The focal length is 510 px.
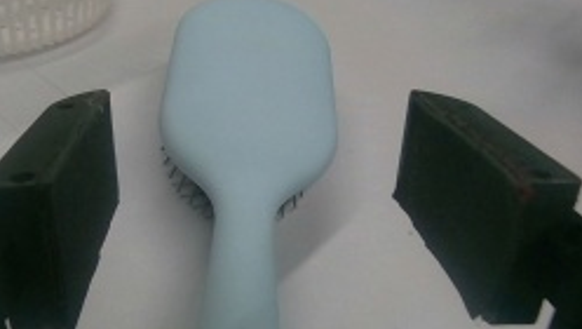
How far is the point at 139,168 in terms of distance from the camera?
0.214 m

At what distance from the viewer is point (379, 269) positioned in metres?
0.205

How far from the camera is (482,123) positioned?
10.0cm

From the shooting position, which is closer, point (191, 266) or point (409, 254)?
point (191, 266)

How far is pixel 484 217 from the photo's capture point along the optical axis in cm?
8.9

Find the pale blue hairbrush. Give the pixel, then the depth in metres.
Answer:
[247,102], 0.197 metres

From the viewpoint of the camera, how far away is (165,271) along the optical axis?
0.597 ft

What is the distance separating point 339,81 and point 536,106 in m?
0.120

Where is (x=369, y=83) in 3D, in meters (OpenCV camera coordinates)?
(0.044, -0.046, 0.298)

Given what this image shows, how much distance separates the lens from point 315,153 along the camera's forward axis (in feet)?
0.640

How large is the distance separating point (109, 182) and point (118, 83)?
0.163 metres

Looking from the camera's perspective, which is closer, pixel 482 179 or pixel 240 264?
pixel 482 179

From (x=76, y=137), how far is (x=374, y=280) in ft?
0.469

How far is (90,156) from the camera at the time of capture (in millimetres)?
91

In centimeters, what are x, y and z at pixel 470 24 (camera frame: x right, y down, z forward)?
(12.7, -10.0, 38.0)

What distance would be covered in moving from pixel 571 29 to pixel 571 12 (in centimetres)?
3.3

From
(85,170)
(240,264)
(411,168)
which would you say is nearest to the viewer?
(85,170)

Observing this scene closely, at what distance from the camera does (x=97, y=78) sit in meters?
0.249
